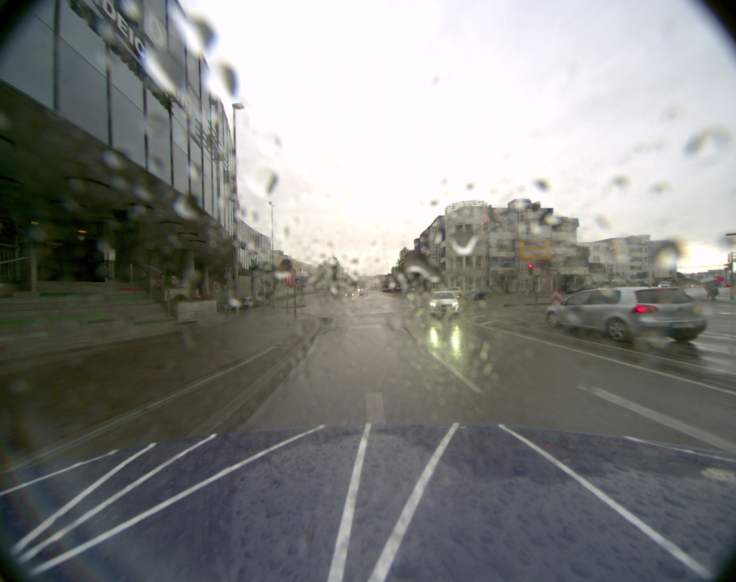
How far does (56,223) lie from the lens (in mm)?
12216

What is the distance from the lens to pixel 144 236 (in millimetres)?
15357

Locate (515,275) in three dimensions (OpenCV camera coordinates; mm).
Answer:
(28835, -3678, 51071)

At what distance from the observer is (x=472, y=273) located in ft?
161

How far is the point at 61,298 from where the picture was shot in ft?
26.7

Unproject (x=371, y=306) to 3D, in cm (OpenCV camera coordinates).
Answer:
(23, 115, 2449)

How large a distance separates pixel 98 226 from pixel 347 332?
13.3 metres

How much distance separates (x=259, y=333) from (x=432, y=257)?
56089mm

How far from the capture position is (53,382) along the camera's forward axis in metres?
4.89

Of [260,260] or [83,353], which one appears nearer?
[83,353]

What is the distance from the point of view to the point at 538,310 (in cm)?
1458

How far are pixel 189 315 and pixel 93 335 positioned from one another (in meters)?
3.11

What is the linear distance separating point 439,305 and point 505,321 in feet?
14.8

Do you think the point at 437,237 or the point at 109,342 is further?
the point at 437,237

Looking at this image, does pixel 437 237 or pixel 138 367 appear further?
pixel 437 237

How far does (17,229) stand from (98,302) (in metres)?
4.60

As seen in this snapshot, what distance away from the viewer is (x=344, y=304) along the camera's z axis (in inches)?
1223

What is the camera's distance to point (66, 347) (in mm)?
6793

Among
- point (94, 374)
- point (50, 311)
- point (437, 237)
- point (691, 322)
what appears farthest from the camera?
point (437, 237)

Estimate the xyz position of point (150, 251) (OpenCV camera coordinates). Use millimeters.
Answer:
(-14802, -2842, 17449)

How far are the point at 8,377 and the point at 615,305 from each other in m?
14.0

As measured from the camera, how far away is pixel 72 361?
242 inches

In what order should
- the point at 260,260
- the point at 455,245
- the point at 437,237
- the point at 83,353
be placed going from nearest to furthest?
the point at 83,353 → the point at 260,260 → the point at 455,245 → the point at 437,237
